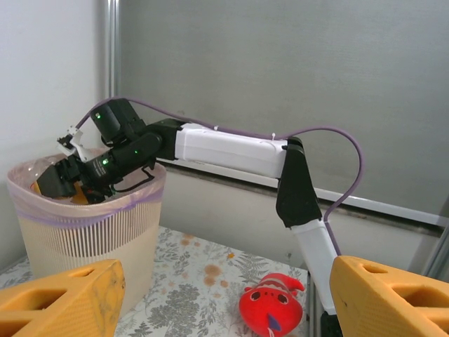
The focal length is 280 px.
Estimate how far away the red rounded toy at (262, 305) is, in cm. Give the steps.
Real size ≈ 12.8 cm
Edge pixels: (239, 305), (300, 305)
Apparent size = 300 − 239 = 61 px
Distance = focal length × real size / apparent size = 280 × 12.8 / 61 = 58.8 cm
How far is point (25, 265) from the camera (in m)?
0.686
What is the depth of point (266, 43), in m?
0.762
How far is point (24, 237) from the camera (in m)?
0.501
